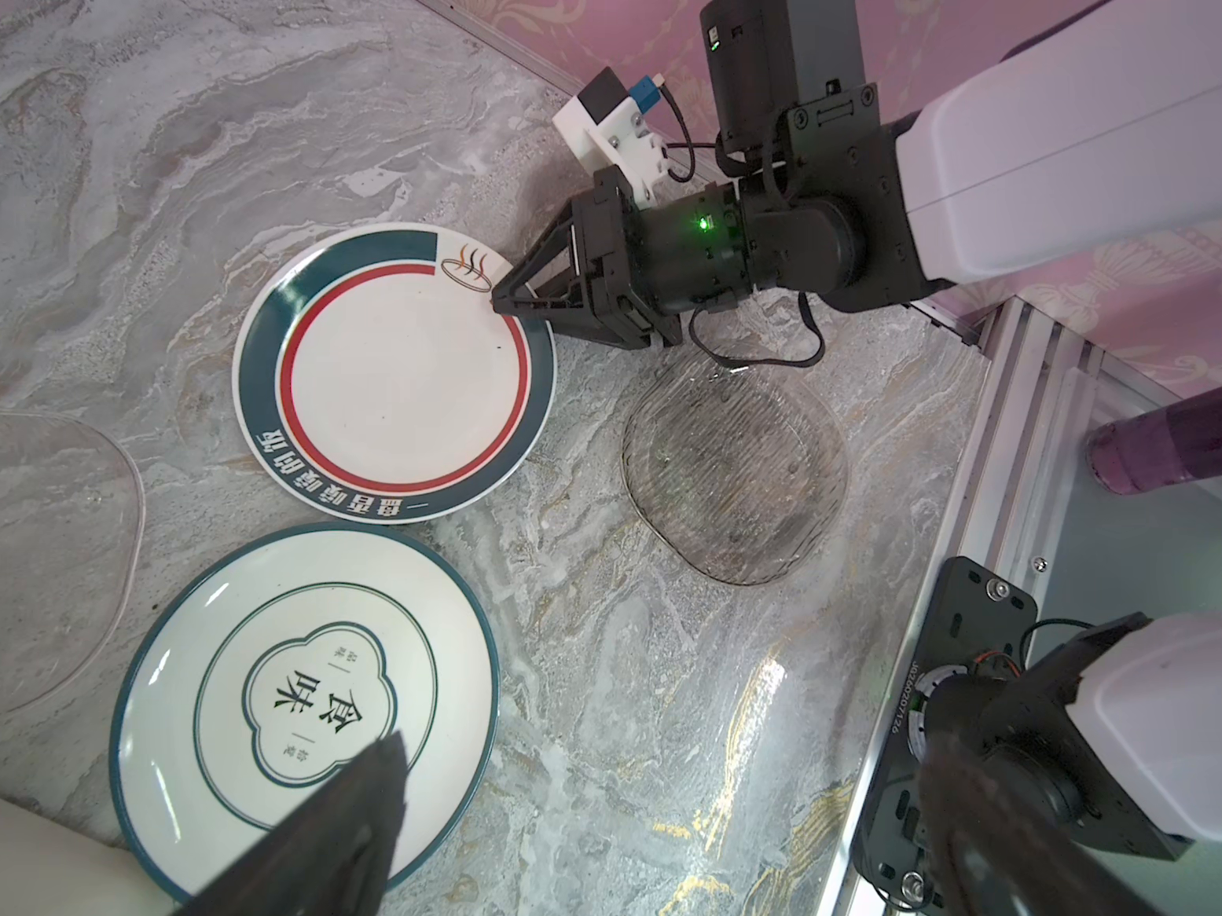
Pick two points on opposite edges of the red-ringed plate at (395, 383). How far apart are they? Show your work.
Real size: about 18.0 cm
Edges: (314, 247), (469, 504)
Size in the image = sqrt((469 - 314)^2 + (504 - 247)^2) = 300 px
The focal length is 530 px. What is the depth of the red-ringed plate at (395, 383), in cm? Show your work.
Depth = focal length * real size / size in the image = 530 * 18.0 / 300 = 31.8 cm
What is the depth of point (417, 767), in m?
0.287
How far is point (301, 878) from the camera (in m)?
0.069
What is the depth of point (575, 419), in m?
0.352
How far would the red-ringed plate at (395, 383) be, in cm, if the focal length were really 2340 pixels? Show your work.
Depth = focal length * real size / size in the image = 2340 * 18.0 / 300 = 140.4 cm
